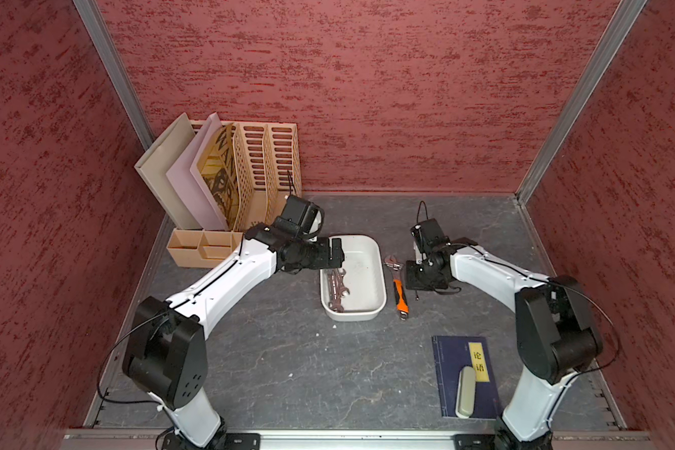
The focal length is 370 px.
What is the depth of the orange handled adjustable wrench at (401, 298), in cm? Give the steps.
Opposite edges: (397, 279), (405, 317)
Real span ≈ 10.7 cm
Span in the image = sqrt((405 - 397)^2 + (317 - 279)^2) = 39 px
Distance from the camera = focal length * real span / span in the image = 370 * 10.7 / 39 = 101.5 cm
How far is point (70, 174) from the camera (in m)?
0.783
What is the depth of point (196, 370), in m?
0.481
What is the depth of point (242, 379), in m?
0.855
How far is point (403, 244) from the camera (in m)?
1.102
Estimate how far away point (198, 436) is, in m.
0.611
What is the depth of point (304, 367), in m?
0.869
